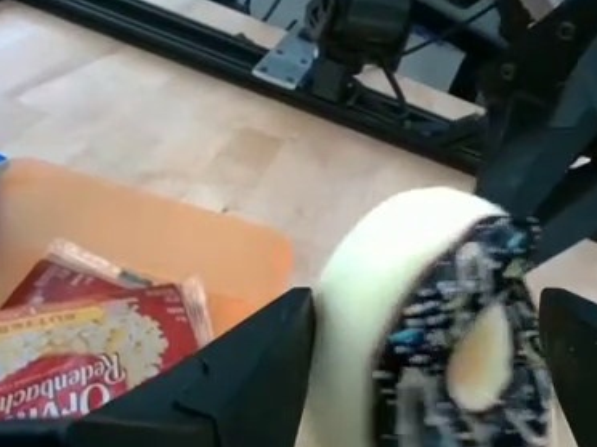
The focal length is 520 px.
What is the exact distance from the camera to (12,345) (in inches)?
11.00

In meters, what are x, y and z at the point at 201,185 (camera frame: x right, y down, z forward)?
(-0.081, -0.033, 0.465)

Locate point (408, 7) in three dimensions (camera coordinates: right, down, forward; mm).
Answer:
(108, -213, 496)

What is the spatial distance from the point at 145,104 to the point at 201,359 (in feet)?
1.614

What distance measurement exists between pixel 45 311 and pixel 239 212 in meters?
0.182

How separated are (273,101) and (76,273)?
30.6cm

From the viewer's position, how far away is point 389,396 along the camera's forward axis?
0.313 ft

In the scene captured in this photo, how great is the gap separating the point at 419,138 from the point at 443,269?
0.501 metres

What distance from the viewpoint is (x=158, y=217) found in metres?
0.354

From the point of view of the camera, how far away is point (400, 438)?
0.096 meters

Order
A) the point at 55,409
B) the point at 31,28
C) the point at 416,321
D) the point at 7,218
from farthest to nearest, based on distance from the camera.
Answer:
the point at 31,28 → the point at 7,218 → the point at 55,409 → the point at 416,321

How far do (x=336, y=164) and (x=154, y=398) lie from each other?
47.6 cm

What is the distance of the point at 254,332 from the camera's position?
8.6 centimetres

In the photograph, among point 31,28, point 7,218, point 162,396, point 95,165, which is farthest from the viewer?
point 31,28

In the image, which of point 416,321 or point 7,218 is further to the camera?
point 7,218

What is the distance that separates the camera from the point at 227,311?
37.3 cm

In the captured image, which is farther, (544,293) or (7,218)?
(7,218)

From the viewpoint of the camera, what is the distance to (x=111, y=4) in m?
0.635

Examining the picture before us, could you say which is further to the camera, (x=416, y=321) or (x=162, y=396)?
(x=416, y=321)

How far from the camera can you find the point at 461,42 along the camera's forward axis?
2.597 feet

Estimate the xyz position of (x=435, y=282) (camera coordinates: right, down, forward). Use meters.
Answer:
(0.026, 0.011, 0.097)

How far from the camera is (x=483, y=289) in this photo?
0.099m

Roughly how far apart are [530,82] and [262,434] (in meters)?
0.128
